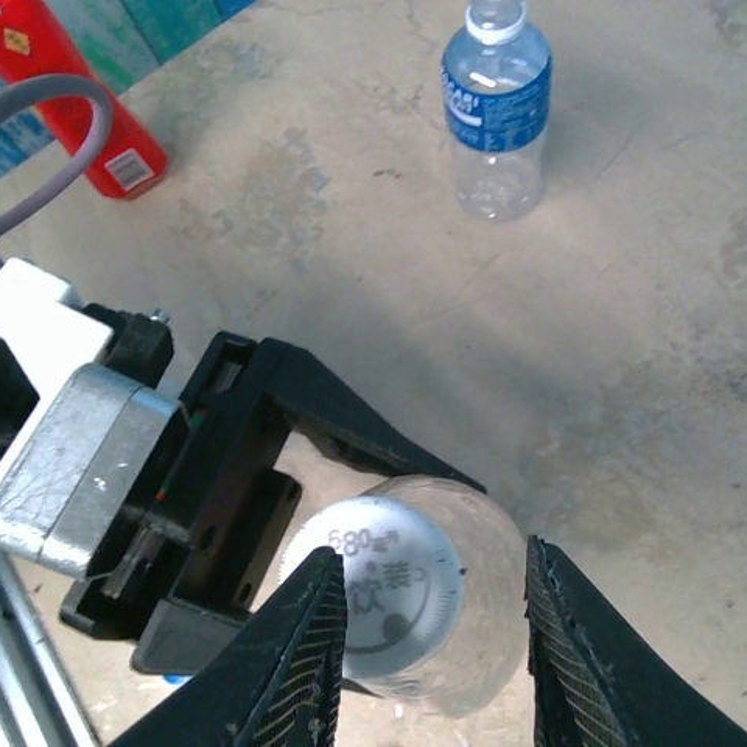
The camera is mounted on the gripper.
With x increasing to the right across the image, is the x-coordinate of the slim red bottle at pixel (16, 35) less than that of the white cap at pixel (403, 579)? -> Yes.
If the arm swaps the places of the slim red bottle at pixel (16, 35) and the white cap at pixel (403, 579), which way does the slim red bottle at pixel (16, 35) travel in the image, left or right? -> Right.
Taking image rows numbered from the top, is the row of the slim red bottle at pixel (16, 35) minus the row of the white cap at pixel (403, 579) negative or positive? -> Negative.
